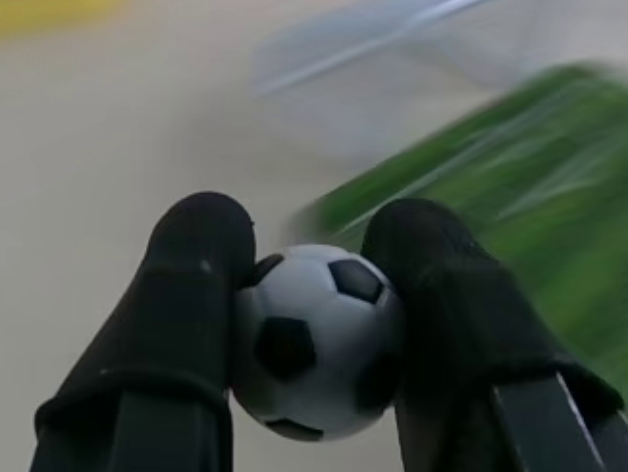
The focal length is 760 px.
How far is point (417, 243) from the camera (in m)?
0.083
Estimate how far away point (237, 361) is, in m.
0.080
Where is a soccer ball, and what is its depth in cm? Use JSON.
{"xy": [314, 370], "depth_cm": 7.8}
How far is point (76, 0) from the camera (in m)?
0.351
